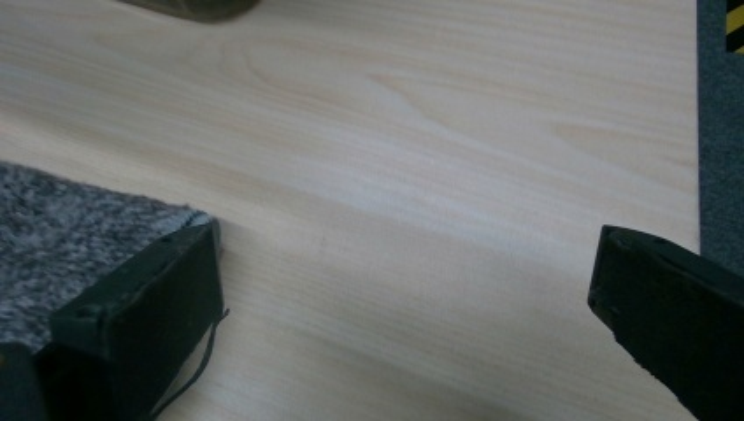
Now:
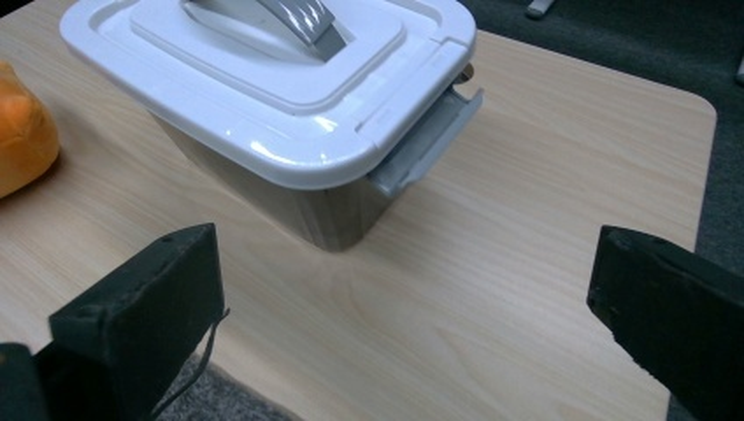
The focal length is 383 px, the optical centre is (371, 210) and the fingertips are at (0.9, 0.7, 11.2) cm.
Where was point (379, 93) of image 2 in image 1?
out of view
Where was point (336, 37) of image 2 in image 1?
out of view
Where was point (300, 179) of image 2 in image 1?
out of view
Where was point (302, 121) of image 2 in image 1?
out of view
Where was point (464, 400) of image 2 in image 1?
[423, 145]
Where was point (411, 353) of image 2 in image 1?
[340, 108]
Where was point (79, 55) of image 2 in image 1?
out of view
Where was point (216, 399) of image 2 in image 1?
[42, 199]
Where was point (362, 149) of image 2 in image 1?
out of view
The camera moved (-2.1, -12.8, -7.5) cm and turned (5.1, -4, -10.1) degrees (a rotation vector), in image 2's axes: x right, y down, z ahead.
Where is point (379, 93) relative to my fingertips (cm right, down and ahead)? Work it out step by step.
In image 1: out of view, so can't triangulate
Depth by eye ≈ 20.2 cm
Right of the camera = (x - centre x) * depth / focal length = (379 - 371) * 20.2 / 383 = 0.4 cm
Down from the camera = (y - centre y) * depth / focal length = (93 - 210) * 20.2 / 383 = -6.2 cm
Offset = (right, down, depth) - fingertips = (0.4, -6.2, 20.2) - (0.9, 0.7, 11.2) = (-0.5, -6.9, 9.0) cm
If I closed now, would that point be between the fingertips? no
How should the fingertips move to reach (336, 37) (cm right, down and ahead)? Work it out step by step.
In image 1: out of view, so can't triangulate
Depth by eye ≈ 21.8 cm
Right of the camera = (x - centre x) * depth / focal length = (336 - 371) * 21.8 / 383 = -2.0 cm
Down from the camera = (y - centre y) * depth / focal length = (37 - 210) * 21.8 / 383 = -9.8 cm
Offset = (right, down, depth) - fingertips = (-2.0, -9.8, 21.8) - (0.9, 0.7, 11.2) = (-2.9, -10.5, 10.6) cm
If I closed now, would that point be between the fingertips? no
